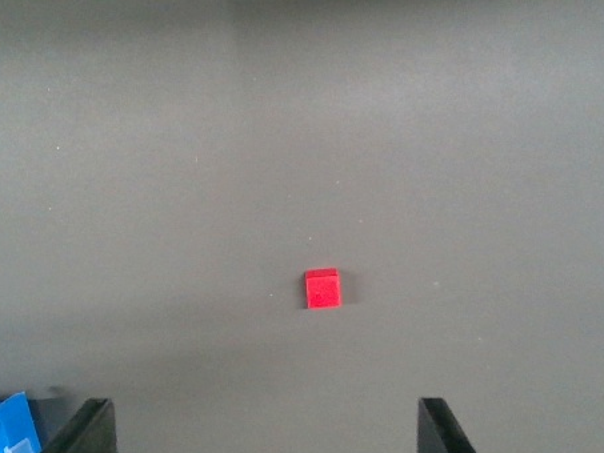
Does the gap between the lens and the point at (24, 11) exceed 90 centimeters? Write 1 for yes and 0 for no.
0

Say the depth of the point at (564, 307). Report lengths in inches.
It's 23.7 inches away.

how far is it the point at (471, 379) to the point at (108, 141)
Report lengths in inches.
Estimated: 19.8 inches.

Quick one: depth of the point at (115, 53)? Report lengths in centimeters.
The depth is 56.0 centimeters.

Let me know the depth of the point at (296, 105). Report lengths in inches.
Somewhere near 22.4 inches.

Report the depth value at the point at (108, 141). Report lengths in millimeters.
That's 574 millimeters.

